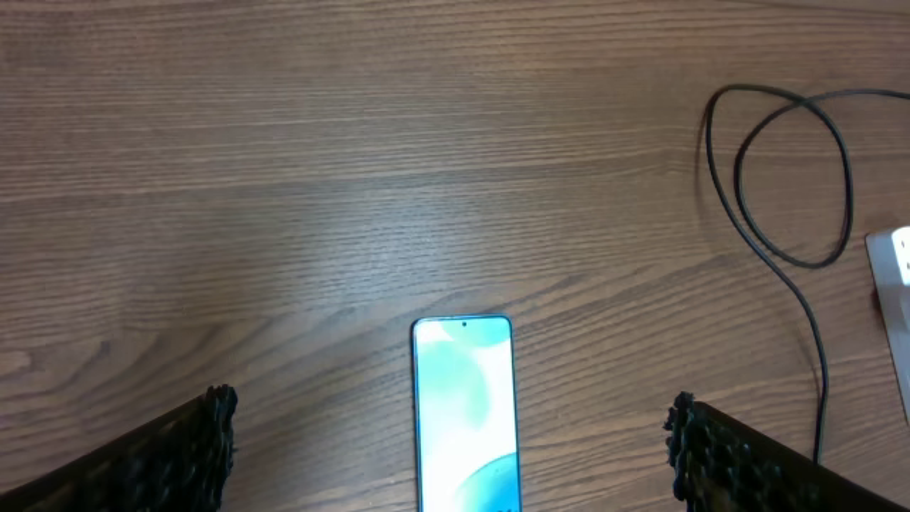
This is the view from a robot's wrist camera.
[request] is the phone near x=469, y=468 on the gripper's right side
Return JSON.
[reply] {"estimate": true}
